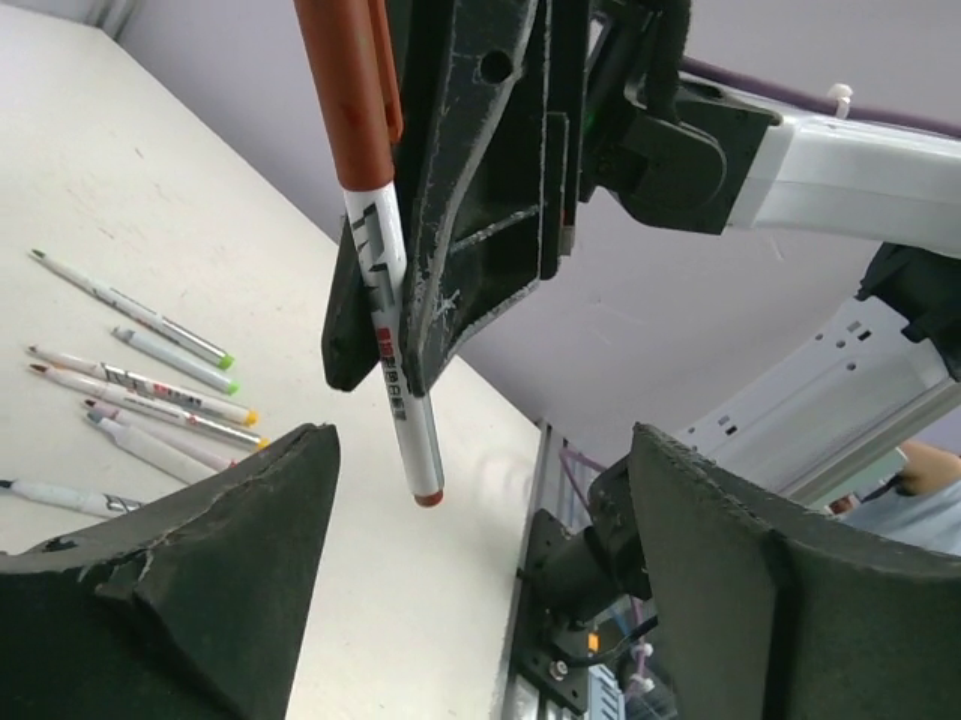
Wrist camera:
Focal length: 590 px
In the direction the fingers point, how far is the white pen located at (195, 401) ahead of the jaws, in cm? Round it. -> 13
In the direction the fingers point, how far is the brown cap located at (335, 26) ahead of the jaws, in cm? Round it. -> 2
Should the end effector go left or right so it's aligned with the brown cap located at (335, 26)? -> left
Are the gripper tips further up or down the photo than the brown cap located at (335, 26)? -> down
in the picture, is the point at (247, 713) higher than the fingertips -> no
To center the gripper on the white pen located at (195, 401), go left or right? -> left
